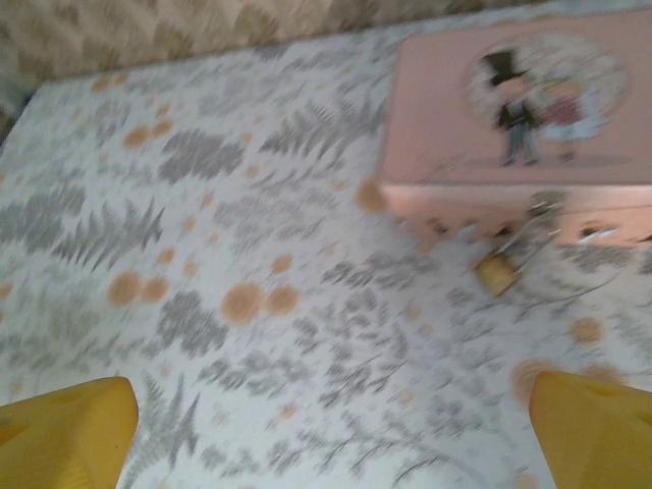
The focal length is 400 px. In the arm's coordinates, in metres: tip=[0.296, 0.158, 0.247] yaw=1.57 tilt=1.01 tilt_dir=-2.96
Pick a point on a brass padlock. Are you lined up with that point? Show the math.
Brass padlock: pixel (499, 271)
Spot straight below the gripper: (419, 454)
Offset right in the picture ≈ 0.080 m
Offset up in the picture ≈ 0.124 m
Picture right, in the arm's axes = (cos(yaw), sin(yaw)) = (cos(1.57), sin(1.57)) = (0.001, 1.000)
Picture up, in the arm's axes = (-sin(yaw), cos(yaw)) = (-1.000, 0.001)
Move = offset right × picture right + offset up × picture up = 0.080 × (0.001, 1.000) + 0.124 × (-1.000, 0.001) = (-0.124, 0.080) m
Goal = tip + move = (0.296, 0.158) + (-0.124, 0.080) = (0.172, 0.238) m
Length of the move = √((-0.124)² + 0.080²) = 0.148 m
Lined up (within 0.02 m)? 0.148 ≥ 0.02, so no
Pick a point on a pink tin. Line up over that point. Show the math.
Pink tin: pixel (514, 112)
Spot straight below the gripper: (419, 454)
Offset right in the picture ≈ 0.109 m
Offset up in the picture ≈ 0.223 m
Picture right, in the arm's axes = (cos(yaw), sin(yaw)) = (cos(1.57), sin(1.57)) = (0.001, 1.000)
Picture up, in the arm's axes = (-sin(yaw), cos(yaw)) = (-1.000, 0.001)
Move = offset right × picture right + offset up × picture up = 0.109 × (0.001, 1.000) + 0.223 × (-1.000, 0.001) = (-0.223, 0.109) m
Goal = tip + move = (0.296, 0.158) + (-0.223, 0.109) = (0.073, 0.267) m
Length of the move = √((-0.223)² + 0.109²) = 0.248 m
Lined up already (within 0.02 m)? 0.248 ≥ 0.02, so no
